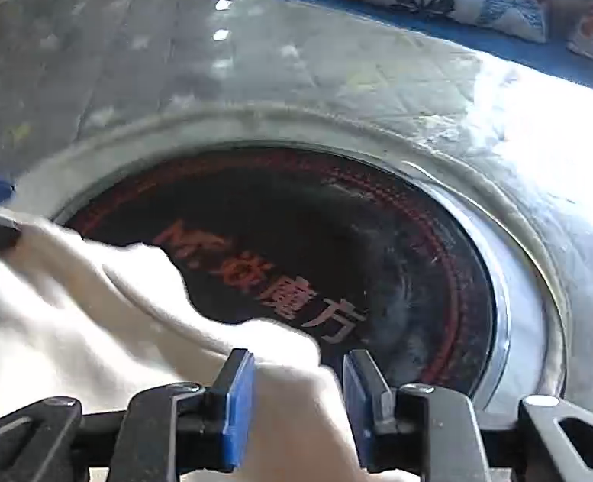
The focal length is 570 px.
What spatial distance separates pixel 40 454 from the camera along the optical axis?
0.230ft

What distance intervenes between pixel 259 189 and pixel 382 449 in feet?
0.695

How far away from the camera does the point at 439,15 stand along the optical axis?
142.2 cm

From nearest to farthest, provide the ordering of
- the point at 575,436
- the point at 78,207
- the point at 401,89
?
the point at 575,436, the point at 78,207, the point at 401,89

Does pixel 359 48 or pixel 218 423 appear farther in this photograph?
pixel 359 48

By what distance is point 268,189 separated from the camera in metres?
0.296

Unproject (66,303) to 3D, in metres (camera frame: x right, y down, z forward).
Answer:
(-0.082, 0.023, 0.192)

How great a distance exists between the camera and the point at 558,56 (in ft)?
4.200

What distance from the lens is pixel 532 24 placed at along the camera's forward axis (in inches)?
53.71

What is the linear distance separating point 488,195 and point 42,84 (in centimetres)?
33.4

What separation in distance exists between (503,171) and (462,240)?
2.82 inches

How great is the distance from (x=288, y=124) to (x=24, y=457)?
0.295m

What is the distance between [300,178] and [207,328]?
136mm

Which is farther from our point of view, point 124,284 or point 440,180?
point 440,180

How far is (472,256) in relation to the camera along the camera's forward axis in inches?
10.14

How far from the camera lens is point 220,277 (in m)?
0.246

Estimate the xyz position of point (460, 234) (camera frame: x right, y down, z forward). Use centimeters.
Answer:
(8.0, -0.3, 26.9)

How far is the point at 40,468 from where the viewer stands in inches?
2.61

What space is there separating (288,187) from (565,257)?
146mm

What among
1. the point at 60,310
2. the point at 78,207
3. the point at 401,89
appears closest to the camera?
the point at 60,310

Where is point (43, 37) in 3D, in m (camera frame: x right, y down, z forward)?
(-0.241, -0.192, 0.479)

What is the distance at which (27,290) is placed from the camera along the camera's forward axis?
0.626 feet

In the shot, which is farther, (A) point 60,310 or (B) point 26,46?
(B) point 26,46
